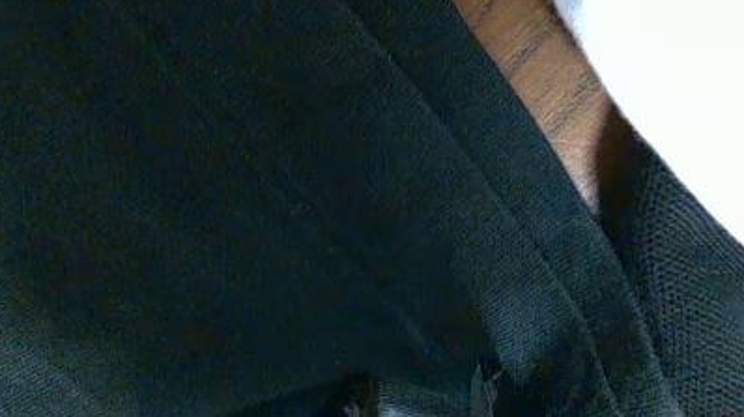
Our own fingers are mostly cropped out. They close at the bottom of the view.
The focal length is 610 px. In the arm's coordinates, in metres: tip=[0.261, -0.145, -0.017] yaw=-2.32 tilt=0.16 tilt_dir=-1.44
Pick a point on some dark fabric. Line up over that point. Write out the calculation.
Dark fabric: pixel (204, 201)
Where the gripper would land: (415, 412)
Gap right in the image ≈ -0.030 m
Gap up in the image ≈ 0.035 m
Image right, in the arm's axes = (cos(yaw), sin(yaw)) = (cos(-2.32), sin(-2.32)) = (-0.681, -0.732)
Image up, in the arm's axes = (-sin(yaw), cos(yaw)) = (0.732, -0.681)
Move = gap right * image right + gap up * image up = -0.030 * (-0.681, -0.732) + 0.035 * (0.732, -0.681) = (0.046, -0.002) m
Goal = tip + move = (0.261, -0.145) + (0.046, -0.002) = (0.307, -0.147) m
Distance to move = sqrt(0.046^2 + (-0.002)^2) = 0.046 m
Lined up to begin with (within 0.02 m)? 0.046 >= 0.02, so no
